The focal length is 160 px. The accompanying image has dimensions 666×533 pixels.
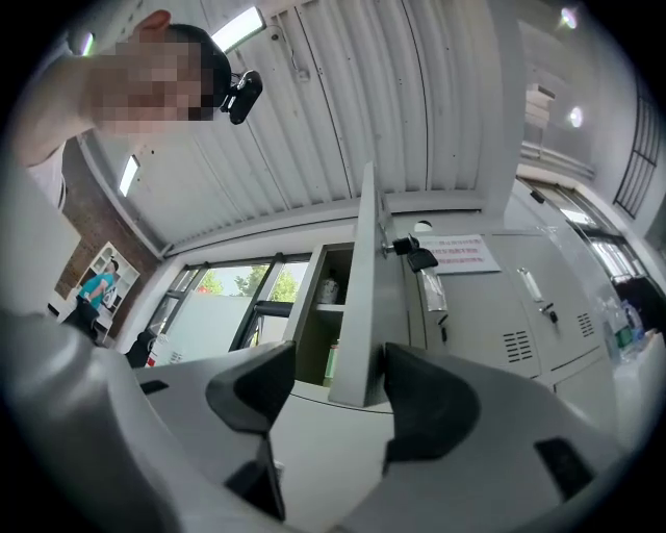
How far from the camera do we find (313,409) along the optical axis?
23.5 cm

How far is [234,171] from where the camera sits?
137.6 cm

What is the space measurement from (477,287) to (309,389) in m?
0.436

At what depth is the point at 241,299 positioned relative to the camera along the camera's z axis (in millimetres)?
1644

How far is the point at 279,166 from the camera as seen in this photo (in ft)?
4.338

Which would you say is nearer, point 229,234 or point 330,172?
point 330,172

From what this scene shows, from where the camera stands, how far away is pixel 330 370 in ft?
1.161

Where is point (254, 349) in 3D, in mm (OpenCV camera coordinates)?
(-43, 43, 71)

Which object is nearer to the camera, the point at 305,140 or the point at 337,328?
the point at 337,328

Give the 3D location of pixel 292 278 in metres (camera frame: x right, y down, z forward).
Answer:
(-0.466, 0.126, 1.645)

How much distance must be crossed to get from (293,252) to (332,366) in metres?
1.563

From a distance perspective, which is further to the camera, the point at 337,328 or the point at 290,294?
the point at 290,294

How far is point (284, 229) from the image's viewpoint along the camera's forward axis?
5.379 ft

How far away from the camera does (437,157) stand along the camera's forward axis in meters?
1.039

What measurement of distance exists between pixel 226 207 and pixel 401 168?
2095mm

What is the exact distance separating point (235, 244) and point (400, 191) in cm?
201.1

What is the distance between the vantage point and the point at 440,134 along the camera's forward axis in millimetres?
892
